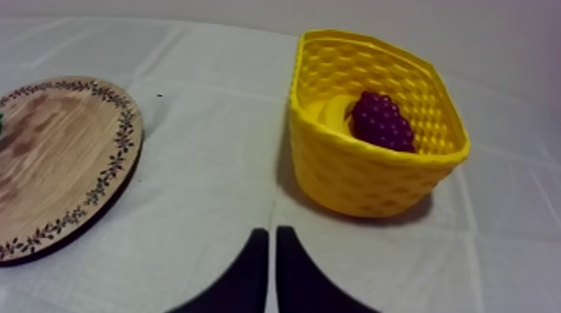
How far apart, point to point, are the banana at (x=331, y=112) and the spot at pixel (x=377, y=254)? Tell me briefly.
Just about 0.183 meters.
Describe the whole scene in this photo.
A yellow basket with a bunch of purple grapes and a yellow item inside sits on a pale, creased surface. To the left is part of a wooden board with a leafy border and something green at the photo's edge. Two dark gripper fingers reach in from the bottom.
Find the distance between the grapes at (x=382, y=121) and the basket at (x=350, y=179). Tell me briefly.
approx 0.135 meters
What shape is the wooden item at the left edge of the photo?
Round and flat
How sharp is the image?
It is somewhat soft and blurry, with little fine detail.
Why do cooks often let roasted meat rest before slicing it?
Resting helps the meat keep more of its juices when it is cut.
